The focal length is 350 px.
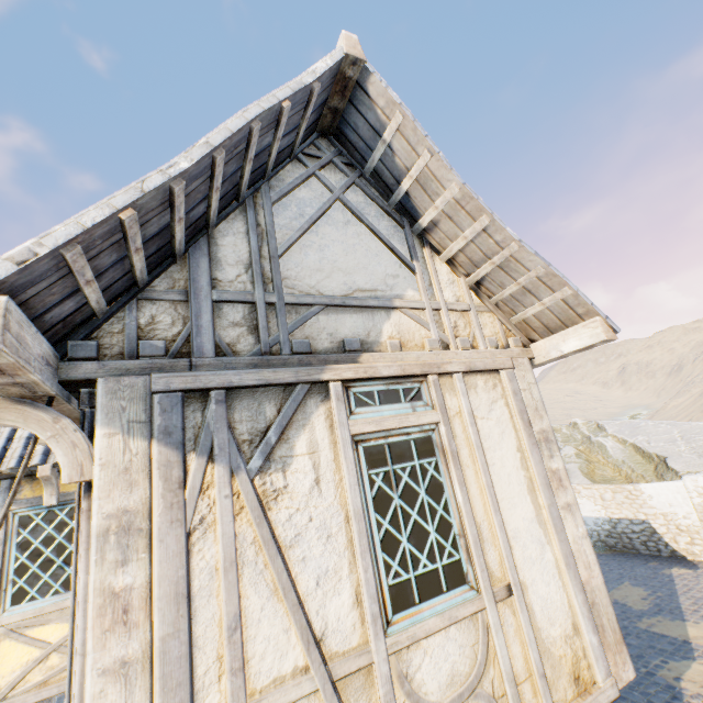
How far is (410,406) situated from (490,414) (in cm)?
94

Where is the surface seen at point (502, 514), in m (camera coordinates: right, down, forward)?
(1.34, 1.45, 3.13)

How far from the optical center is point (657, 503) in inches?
611

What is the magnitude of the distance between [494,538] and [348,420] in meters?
1.65

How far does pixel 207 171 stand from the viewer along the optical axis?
7.80ft

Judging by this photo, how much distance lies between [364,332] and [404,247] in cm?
126

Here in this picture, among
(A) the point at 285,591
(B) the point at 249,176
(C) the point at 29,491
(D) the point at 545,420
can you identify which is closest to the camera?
(A) the point at 285,591

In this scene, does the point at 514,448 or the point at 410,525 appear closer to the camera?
the point at 410,525

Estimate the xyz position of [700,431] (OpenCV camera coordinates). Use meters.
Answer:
(18.79, 4.29, 18.94)

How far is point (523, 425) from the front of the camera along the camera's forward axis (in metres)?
3.56

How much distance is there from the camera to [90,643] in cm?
180

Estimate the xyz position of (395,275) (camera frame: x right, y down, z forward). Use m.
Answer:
(0.47, -0.81, 3.74)

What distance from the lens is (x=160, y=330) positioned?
256 cm

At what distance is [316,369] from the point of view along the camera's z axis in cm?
280

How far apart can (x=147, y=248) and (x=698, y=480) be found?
797 inches

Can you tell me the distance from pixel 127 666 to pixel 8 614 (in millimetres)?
4930

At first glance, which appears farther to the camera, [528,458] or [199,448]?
[528,458]

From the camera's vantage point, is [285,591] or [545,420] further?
[545,420]

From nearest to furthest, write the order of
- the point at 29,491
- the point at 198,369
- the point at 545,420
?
the point at 198,369, the point at 545,420, the point at 29,491

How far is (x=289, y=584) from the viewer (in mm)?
2227

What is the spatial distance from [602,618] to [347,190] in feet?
15.9

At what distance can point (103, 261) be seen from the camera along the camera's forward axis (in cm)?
204

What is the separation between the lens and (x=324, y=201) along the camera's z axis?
3.68 metres
